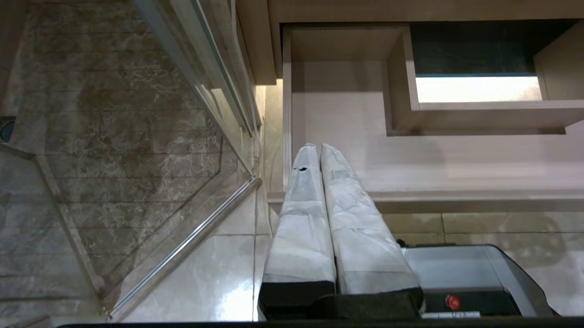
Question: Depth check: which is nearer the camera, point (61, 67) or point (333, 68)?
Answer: point (333, 68)

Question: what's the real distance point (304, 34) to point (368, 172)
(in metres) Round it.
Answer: 0.35

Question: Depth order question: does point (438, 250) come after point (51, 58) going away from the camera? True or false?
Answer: False

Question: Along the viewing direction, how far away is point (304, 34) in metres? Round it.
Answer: 0.66

